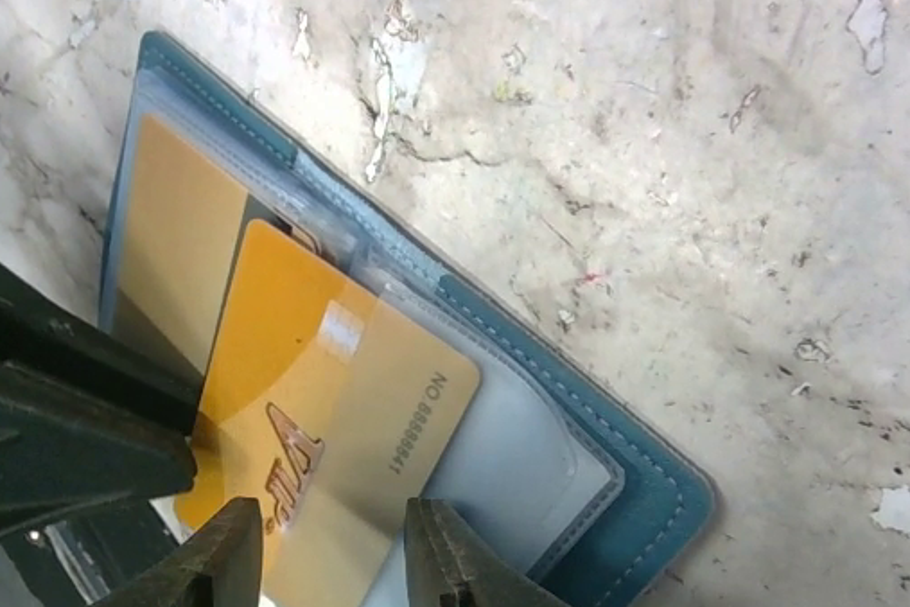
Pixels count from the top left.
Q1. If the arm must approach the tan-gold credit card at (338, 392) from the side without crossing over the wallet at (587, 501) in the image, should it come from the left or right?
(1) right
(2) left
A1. 2

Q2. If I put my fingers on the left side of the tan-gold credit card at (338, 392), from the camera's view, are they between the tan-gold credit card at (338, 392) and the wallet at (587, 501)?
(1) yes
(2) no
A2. 2

